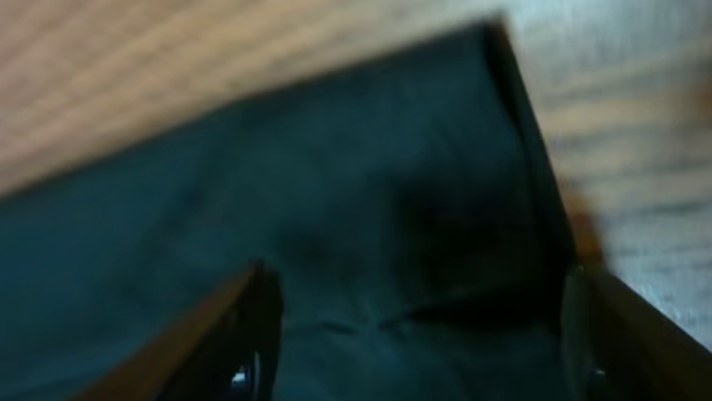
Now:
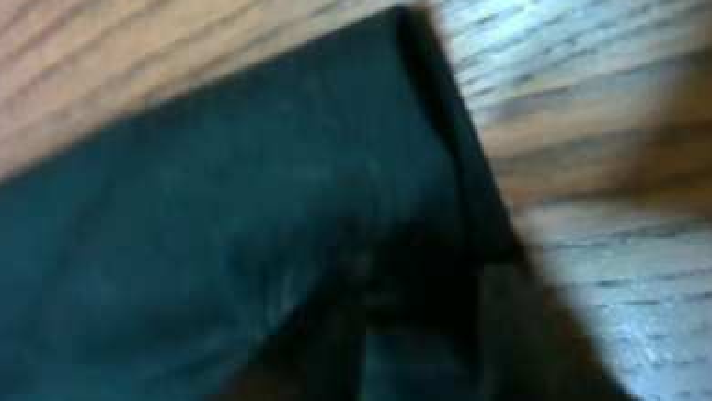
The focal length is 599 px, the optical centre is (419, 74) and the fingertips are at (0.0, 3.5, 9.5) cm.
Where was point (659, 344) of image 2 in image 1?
[670, 305]
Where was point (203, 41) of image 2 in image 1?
[290, 38]
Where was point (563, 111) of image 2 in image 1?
[595, 107]
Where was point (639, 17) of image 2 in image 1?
[663, 30]
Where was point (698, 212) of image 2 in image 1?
[706, 194]
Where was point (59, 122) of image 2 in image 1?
[156, 102]
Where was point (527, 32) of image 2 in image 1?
[566, 39]
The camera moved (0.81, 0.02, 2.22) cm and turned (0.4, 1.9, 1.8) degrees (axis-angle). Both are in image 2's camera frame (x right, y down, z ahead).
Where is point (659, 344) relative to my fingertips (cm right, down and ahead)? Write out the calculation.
In image 1: (670, 305)
Lens distortion: small
Corrected for the turn = (670, 305) rotated by (-0.4, -1.9, -1.8) degrees = (655, 299)
Disparity in y = 299 - 344 = -45 px
Pixels from centre = 299 - 74 = 225 px
Depth = (focal length × move down - pixels from centre × move ahead) / disparity = (599 × 0.02 - 225 × 2.22) / (-45) = (11.98 - 499.5) / (-45) = -487.52 / (-45) = 10.8 cm
Right of the camera = (x - centre x) × depth / focal length = (659 - 419) × 10.8 / 599 = 4.3 cm
Down from the camera = (y - centre y) × depth / focal length = (344 - 74) × 10.8 / 599 = 4.9 cm
Offset = (right, down, depth) - fingertips = (4.3, 4.9, 10.8) - (0.0, 3.5, 9.5) = (4.3, 1.4, 1.3) cm
Would closing now pinch that exact spot? no
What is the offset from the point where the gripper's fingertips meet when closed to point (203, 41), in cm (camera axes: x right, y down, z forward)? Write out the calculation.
In image 1: (290, 38)
Lens distortion: small
Corrected for the turn = (290, 38) rotated by (-0.4, -1.9, -1.8) degrees = (268, 46)
Disparity in x = 268 - 203 = 65 px
Pixels from centre = 268 - 419 = -151 px
Depth = (focal length × move right - pixels from centre × move ahead) / disparity = (599 × 0.81 - (-151) × 2.22) / 65 = (485.19 - (-335.22)) / 65 = 820.41 / 65 = 12.6 cm
Right of the camera = (x - centre x) × depth / focal length = (203 - 419) × 12.6 / 599 = -4.5 cm
Down from the camera = (y - centre y) × depth / focal length = (41 - 74) × 12.6 / 599 = -0.7 cm
Offset = (right, down, depth) - fingertips = (-4.5, -0.7, 12.6) - (0.0, 3.5, 9.5) = (-4.5, -4.2, 3.1) cm
Would closing now pinch that exact spot? no
